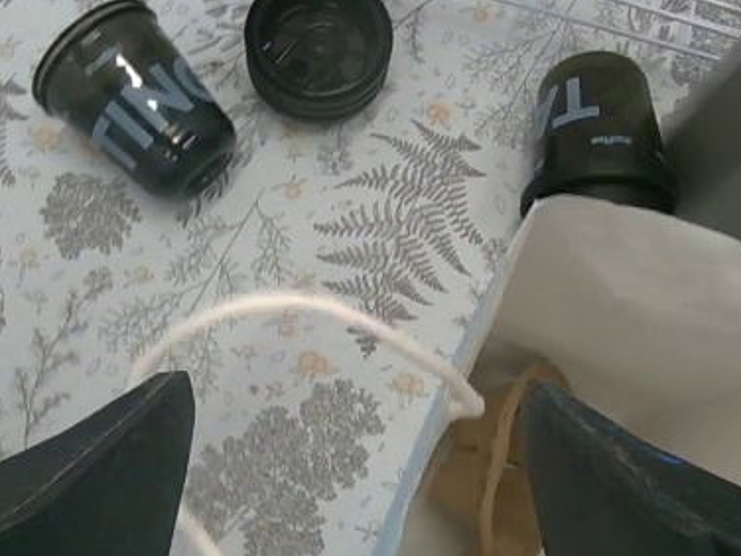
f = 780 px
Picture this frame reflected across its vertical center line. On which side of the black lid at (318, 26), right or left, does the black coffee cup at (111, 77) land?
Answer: Right
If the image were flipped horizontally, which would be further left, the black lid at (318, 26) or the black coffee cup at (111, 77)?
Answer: The black lid
